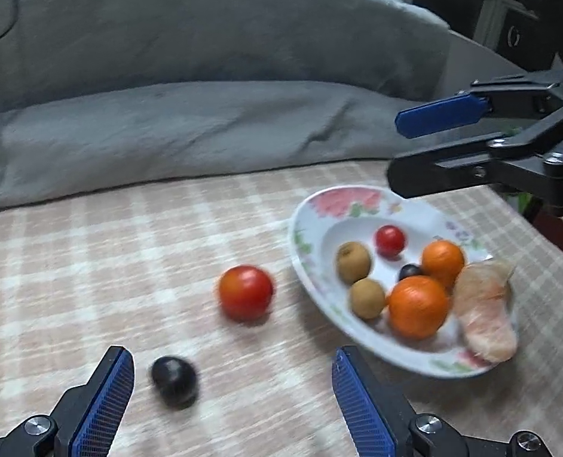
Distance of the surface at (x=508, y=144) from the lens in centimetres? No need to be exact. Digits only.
11
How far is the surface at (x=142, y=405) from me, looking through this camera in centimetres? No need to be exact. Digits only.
15
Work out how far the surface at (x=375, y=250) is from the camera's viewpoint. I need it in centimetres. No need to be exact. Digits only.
28
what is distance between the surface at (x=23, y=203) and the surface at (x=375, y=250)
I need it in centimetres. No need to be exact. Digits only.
28
